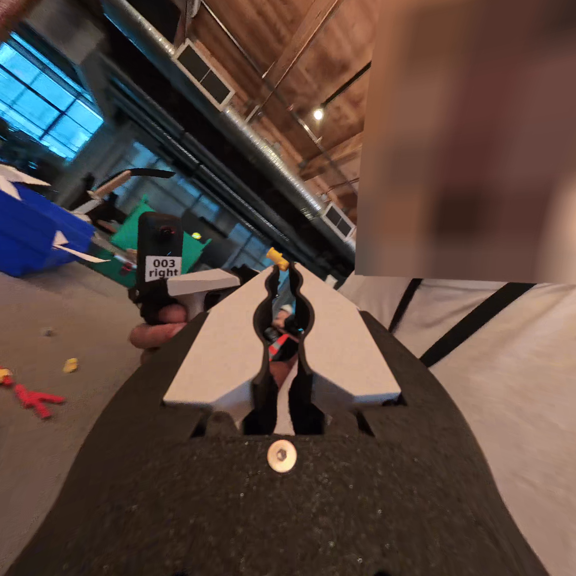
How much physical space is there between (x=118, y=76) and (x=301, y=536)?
21.108 ft

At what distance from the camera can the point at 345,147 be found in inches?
130.94

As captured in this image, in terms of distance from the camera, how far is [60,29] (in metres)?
3.603

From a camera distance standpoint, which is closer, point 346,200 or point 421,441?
point 421,441

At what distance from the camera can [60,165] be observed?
4.957 metres

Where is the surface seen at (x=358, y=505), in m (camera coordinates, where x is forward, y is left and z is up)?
(0.043, -0.013, -0.039)

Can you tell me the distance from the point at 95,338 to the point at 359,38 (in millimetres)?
3275

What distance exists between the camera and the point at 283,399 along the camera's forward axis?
0.354 metres

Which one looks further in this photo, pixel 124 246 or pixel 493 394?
pixel 124 246

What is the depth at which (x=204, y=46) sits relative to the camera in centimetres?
340.9

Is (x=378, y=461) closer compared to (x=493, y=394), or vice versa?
(x=378, y=461)

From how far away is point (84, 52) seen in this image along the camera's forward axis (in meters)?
3.803

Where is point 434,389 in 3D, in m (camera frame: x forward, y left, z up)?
(0.067, -0.041, -0.028)

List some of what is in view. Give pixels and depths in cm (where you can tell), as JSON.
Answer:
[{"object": "green box", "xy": [130, 240]}, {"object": "blue bin", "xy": [31, 237], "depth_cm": 34.7}, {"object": "small yellow lego connector", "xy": [277, 258], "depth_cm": 14.5}, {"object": "table", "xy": [62, 311], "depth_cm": 34.5}]

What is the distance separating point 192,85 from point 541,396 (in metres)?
3.992

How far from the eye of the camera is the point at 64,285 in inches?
16.95

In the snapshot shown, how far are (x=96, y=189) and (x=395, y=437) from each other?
1.609m

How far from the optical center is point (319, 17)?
6.522ft
